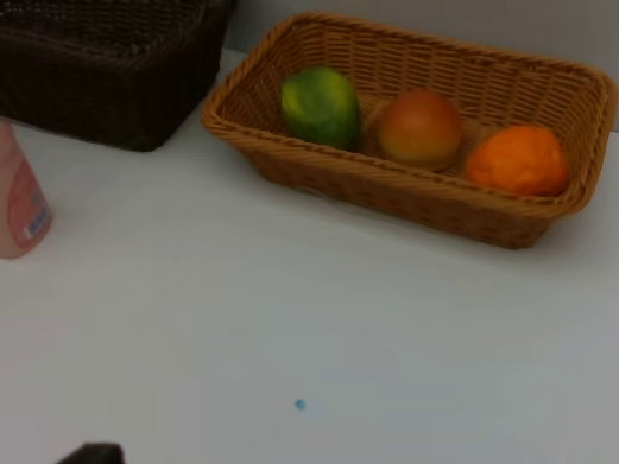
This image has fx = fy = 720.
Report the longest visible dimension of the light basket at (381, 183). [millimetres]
I make the light basket at (381, 183) about 283 mm.
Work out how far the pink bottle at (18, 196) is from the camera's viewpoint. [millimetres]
Somewhere near 478 mm.
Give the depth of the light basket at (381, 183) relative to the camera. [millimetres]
496 mm.
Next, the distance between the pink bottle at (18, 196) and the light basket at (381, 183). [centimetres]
approx 23.8 cm
